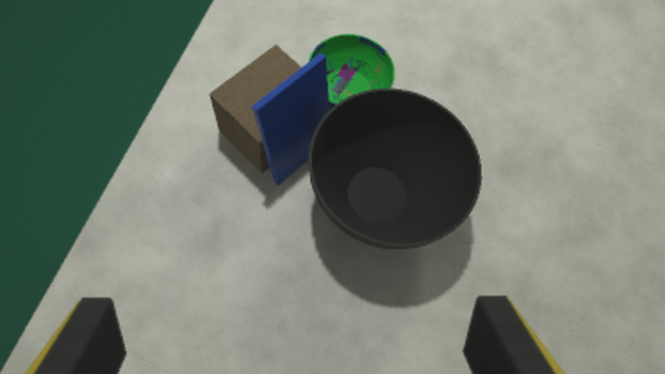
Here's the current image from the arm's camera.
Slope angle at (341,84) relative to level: 0°
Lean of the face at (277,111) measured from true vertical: 13°
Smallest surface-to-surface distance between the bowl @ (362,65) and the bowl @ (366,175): 14 mm
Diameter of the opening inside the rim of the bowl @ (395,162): 157 mm
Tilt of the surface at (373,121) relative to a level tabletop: 62°
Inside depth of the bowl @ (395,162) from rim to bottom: 83 mm
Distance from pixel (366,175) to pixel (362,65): 141 mm
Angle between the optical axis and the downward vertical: 23°
